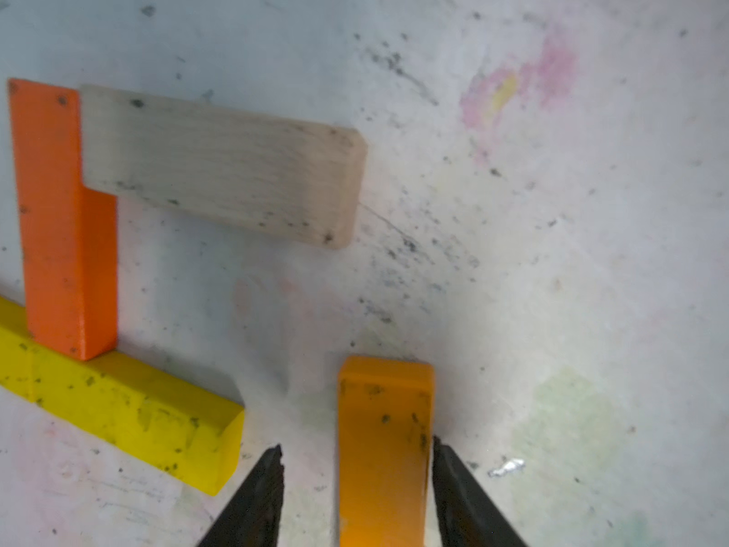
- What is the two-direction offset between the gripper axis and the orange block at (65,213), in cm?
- 10 centimeters left, then 6 centimeters up
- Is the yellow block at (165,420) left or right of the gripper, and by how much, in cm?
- 7 centimeters left
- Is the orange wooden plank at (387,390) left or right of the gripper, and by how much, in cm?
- 1 centimeter right
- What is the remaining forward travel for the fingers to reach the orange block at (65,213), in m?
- 0.04 meters
